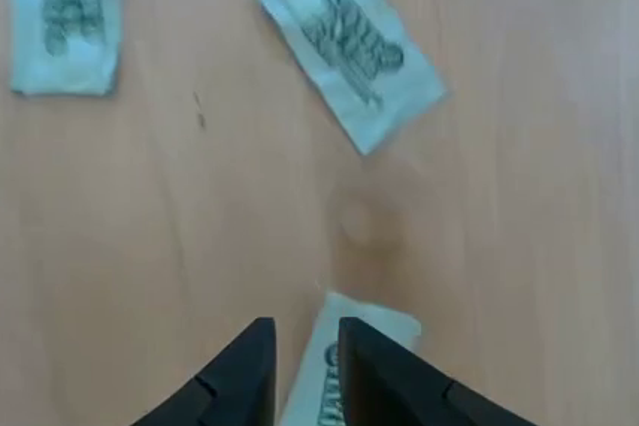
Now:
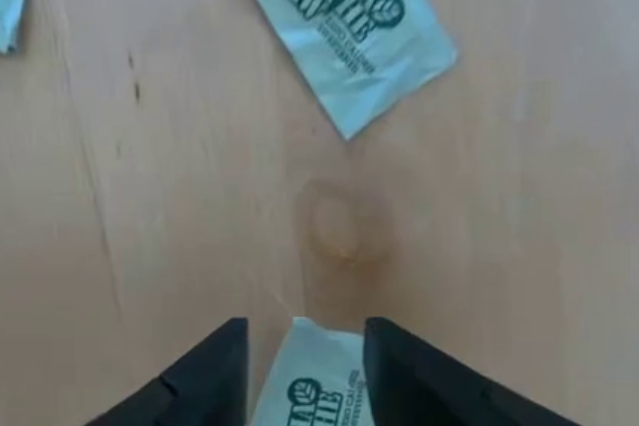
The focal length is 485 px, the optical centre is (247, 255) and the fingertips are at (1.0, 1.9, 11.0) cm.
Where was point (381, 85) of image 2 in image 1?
[389, 114]
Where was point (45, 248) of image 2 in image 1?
[127, 248]
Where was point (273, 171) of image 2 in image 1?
[307, 180]
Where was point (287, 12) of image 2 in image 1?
[315, 60]
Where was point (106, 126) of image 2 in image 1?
[177, 148]
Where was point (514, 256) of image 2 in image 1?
[498, 245]
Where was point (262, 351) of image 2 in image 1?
[302, 324]
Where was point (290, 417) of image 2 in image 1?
[327, 377]
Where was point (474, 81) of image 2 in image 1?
[461, 111]
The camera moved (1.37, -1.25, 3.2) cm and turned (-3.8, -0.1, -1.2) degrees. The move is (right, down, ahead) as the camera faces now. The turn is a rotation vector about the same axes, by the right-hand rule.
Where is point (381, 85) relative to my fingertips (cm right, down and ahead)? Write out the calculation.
Same point in image 1: (389, 114)
Lens distortion: small
Without the rotation = (389, 114) rotated by (3.8, 0.1, 1.2) degrees = (396, 81)
Shift in x = 396 - 381 = 15 px
Pixels from centre = 396 - 247 = 149 px
Depth = (focal length * move right - pixels from centre * move ahead) / shift = (485 * 1.37 - 149 * 3.2) / 15 = (664.45 - 476.8) / 15 = 187.65 / 15 = 12.5 cm
Right of the camera = (x - centre x) * depth / focal length = (381 - 247) * 12.5 / 485 = 3.5 cm
Down from the camera = (y - centre y) * depth / focal length = (85 - 255) * 12.5 / 485 = -4.4 cm
From the fingertips = (right, down, depth) - fingertips = (3.5, -4.4, 12.5) - (1.0, 1.9, 11.0) = (2.5, -6.3, 1.5) cm
Between the fingers? no
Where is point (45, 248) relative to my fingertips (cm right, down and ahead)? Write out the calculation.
Same point in image 1: (127, 248)
Lens distortion: small
Without the rotation = (127, 248) rotated by (3.8, 0.1, 1.2) degrees = (128, 213)
Shift in x = 128 - 45 = 83 px
Pixels from centre = 128 - 247 = -119 px
Depth = (focal length * move right - pixels from centre * move ahead) / shift = (485 * 1.37 - (-119) * 3.2) / 83 = (664.45 - (-380.8)) / 83 = 1045.25 / 83 = 12.6 cm
Right of the camera = (x - centre x) * depth / focal length = (45 - 247) * 12.6 / 485 = -5.2 cm
Down from the camera = (y - centre y) * depth / focal length = (248 - 255) * 12.6 / 485 = -0.2 cm
From the fingertips = (right, down, depth) - fingertips = (-5.2, -0.2, 12.6) - (1.0, 1.9, 11.0) = (-6.2, -2.1, 1.6) cm
Between the fingers? no
